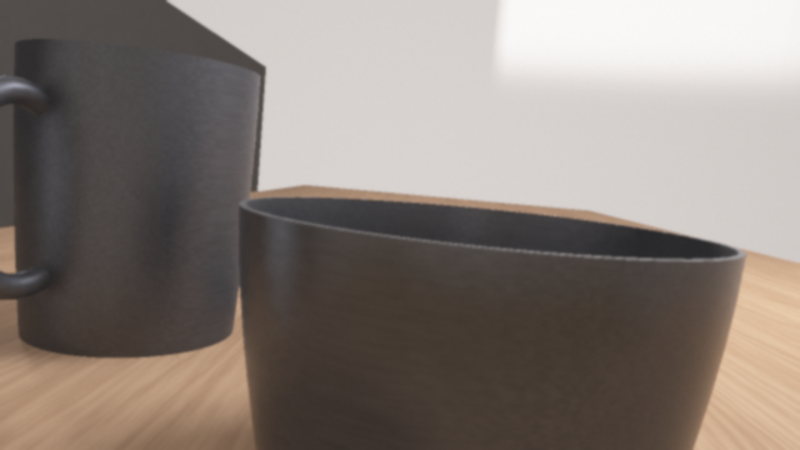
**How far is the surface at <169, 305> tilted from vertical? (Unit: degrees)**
3

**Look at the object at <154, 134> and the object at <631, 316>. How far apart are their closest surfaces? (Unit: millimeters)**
74

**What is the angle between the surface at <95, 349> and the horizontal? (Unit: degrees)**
86

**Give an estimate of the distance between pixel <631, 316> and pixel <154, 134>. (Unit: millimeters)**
192

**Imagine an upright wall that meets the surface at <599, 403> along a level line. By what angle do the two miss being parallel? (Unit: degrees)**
7

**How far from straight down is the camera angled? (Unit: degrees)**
85

